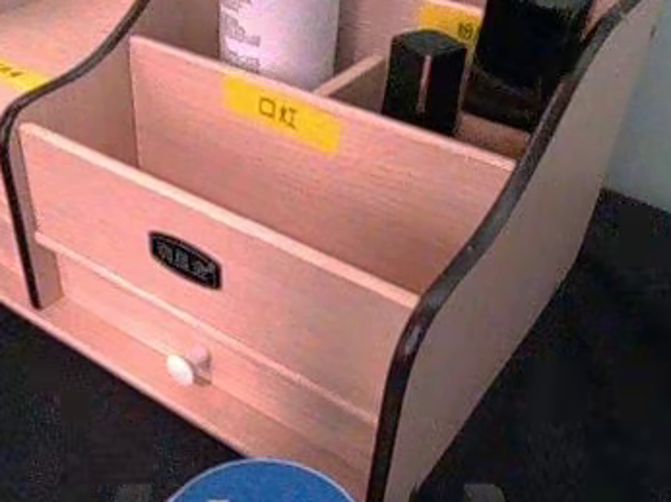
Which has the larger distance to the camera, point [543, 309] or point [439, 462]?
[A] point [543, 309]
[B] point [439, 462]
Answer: A
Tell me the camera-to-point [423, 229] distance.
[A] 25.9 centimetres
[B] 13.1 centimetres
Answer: A
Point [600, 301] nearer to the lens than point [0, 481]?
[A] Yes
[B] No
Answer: B
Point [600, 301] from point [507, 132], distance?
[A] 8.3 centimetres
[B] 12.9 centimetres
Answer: B
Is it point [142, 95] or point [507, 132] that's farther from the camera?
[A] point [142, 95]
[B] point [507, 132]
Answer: A
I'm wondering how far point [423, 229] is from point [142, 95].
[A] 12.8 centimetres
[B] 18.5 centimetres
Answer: A
